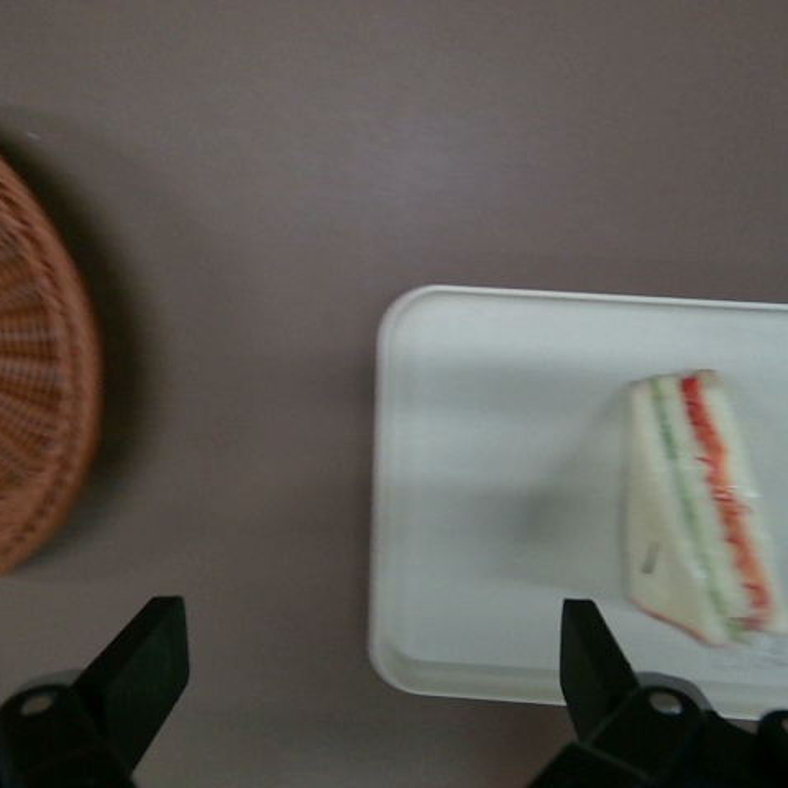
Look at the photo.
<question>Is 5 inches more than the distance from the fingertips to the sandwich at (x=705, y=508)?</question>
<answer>No.</answer>
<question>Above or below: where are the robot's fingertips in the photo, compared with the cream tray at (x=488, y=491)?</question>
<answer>Below.</answer>
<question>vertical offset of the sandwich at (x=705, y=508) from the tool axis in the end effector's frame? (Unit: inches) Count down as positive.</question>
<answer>1.0</answer>
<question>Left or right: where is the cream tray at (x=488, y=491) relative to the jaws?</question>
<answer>right</answer>
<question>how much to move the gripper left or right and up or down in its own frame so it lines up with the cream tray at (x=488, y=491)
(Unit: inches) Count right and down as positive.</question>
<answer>[2.0, 1.6]</answer>
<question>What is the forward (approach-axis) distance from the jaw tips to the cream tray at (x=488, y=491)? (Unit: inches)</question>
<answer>9.0</answer>
